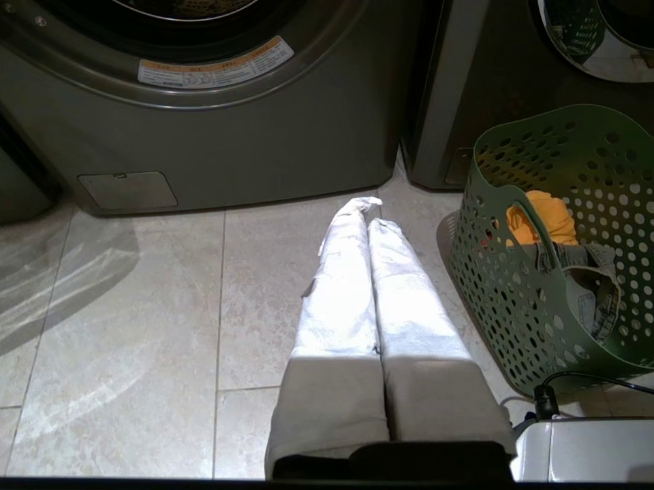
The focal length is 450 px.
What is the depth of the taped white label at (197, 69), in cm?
69.5
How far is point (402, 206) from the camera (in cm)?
97.0
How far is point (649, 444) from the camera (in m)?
0.489
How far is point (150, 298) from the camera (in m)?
0.860
